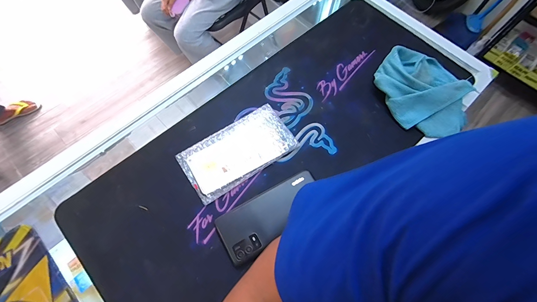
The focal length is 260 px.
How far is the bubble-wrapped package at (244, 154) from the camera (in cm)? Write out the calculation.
Opposite edges: (189, 182), (283, 123)
Actual size parallel to the image plane: about 17.7 cm
Size in pixels = sqrt((283 - 189)^2 + (182 - 123)^2) = 111 px
Depth = focal length * actual size / size in pixels = 260 * 17.7 / 111 = 41.5 cm
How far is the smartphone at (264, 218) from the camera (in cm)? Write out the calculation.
Opposite edges: (218, 232), (314, 180)
Actual size parallel to the image plane: about 15.9 cm
Size in pixels = sqrt((314 - 218)^2 + (232 - 180)^2) = 109 px
Depth = focal length * actual size / size in pixels = 260 * 15.9 / 109 = 37.9 cm
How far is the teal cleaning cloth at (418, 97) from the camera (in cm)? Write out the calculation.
Opposite edges: (378, 66), (465, 124)
Actual size parallel to the image plane: about 17.9 cm
Size in pixels = sqrt((465 - 378)^2 + (124 - 66)^2) = 105 px
Depth = focal length * actual size / size in pixels = 260 * 17.9 / 105 = 44.3 cm
